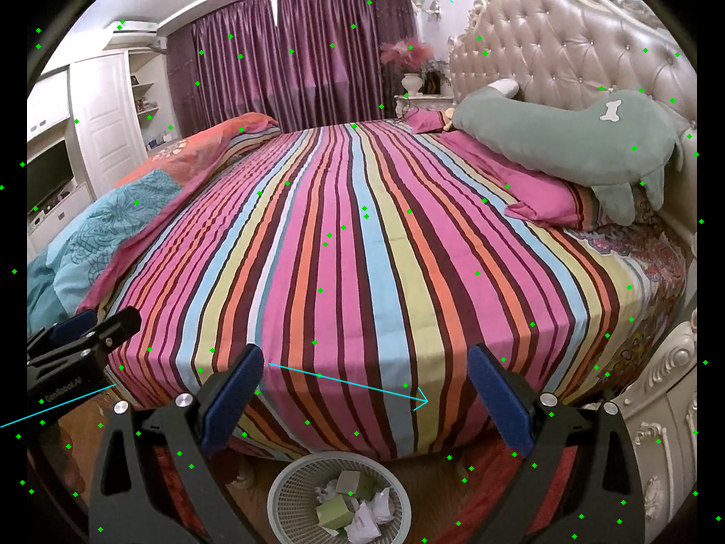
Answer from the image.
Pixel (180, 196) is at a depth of 0.6m.
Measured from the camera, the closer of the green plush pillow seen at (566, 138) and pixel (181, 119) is the green plush pillow seen at (566, 138).
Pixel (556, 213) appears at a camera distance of 0.4m.
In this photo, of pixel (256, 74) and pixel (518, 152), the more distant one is pixel (256, 74).
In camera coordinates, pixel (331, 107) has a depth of 2.4m.
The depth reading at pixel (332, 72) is 2.1m.
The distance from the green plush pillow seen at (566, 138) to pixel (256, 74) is 3.1m.
